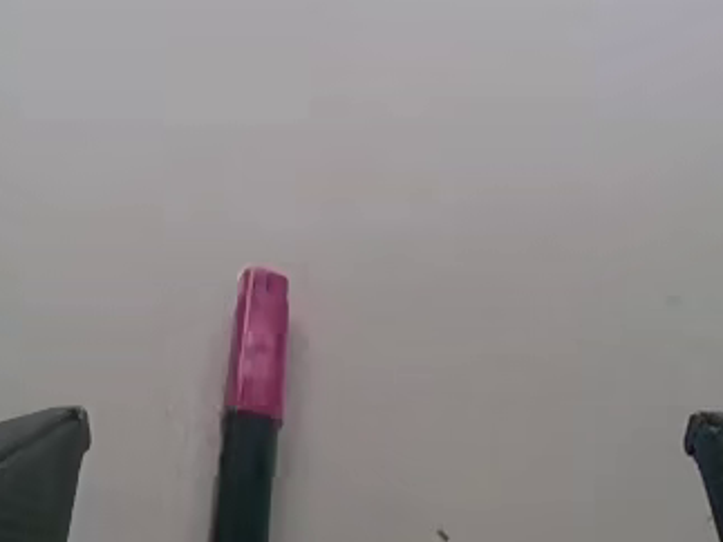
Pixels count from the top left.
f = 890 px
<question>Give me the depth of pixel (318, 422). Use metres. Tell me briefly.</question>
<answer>The z-distance from the camera to pixel (318, 422) is 0.16m.</answer>
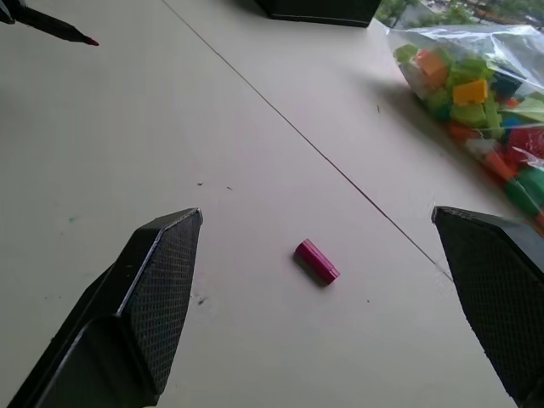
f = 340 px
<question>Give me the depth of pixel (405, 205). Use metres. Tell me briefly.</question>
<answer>The z-distance from the camera to pixel (405, 205) is 0.30m.</answer>
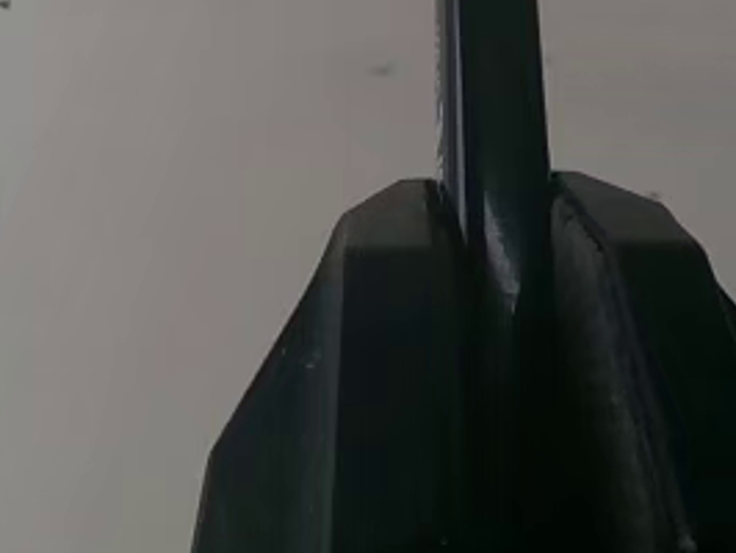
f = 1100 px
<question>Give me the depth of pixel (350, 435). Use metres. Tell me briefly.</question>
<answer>The z-distance from the camera to pixel (350, 435) is 0.06m.</answer>
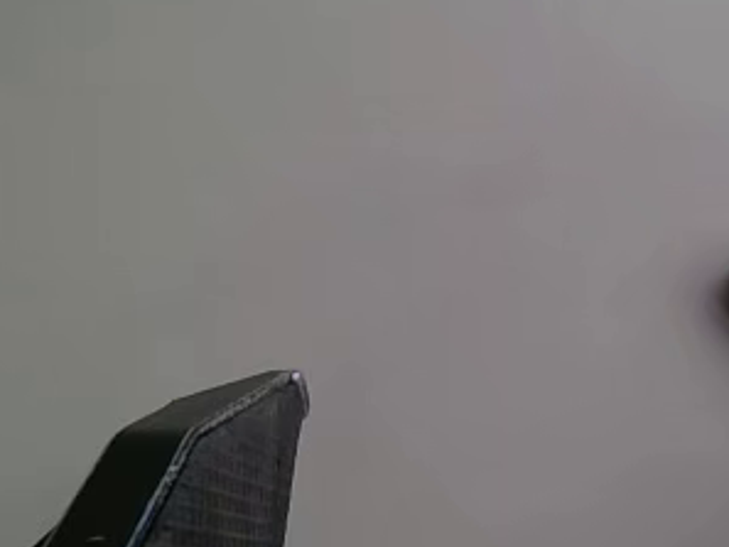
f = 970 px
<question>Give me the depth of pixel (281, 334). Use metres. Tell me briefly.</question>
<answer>The z-distance from the camera to pixel (281, 334) is 0.12m.</answer>
